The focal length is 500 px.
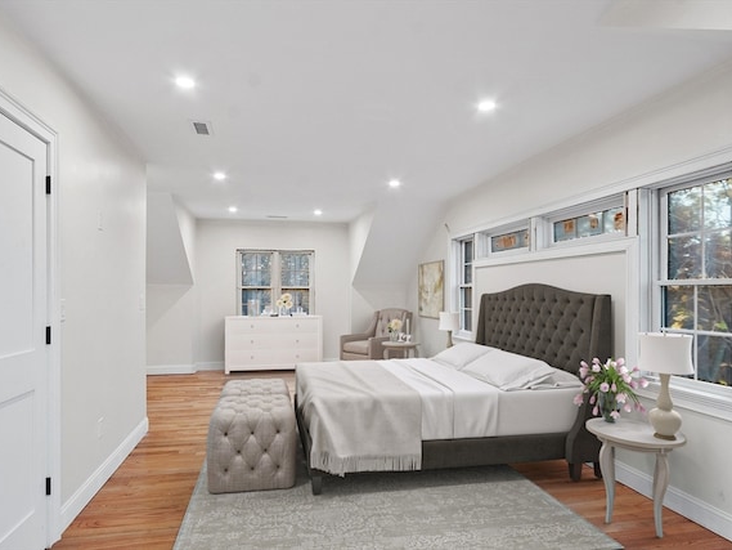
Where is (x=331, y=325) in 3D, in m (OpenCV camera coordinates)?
(-0.58, 0.84, 8.44)

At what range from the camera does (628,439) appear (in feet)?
8.50

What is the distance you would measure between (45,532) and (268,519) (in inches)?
42.1

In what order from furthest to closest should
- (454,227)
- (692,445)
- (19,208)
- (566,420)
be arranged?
(454,227)
(566,420)
(692,445)
(19,208)

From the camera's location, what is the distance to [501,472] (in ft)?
11.4

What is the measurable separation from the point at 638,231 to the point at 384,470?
2244mm

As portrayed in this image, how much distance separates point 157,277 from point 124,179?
375 cm

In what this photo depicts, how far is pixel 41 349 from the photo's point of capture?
2.48m

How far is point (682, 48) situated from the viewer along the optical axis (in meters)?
2.42

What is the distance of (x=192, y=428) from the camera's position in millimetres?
4609

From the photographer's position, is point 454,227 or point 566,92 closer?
point 566,92

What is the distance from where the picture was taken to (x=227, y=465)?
310cm

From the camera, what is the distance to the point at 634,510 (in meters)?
2.87

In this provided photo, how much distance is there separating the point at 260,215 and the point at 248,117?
170 inches

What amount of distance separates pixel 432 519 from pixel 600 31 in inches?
102

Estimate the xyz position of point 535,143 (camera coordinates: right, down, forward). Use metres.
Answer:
(1.36, -1.05, 3.99)

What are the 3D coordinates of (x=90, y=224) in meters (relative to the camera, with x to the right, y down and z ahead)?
(-1.70, -0.31, 3.13)

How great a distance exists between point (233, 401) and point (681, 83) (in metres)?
3.45

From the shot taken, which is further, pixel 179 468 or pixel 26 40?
pixel 179 468

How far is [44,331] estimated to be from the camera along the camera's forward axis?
98.9 inches

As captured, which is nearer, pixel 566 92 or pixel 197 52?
pixel 197 52

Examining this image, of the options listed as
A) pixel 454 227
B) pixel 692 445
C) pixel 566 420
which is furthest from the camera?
pixel 454 227

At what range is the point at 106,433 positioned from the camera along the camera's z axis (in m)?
3.39
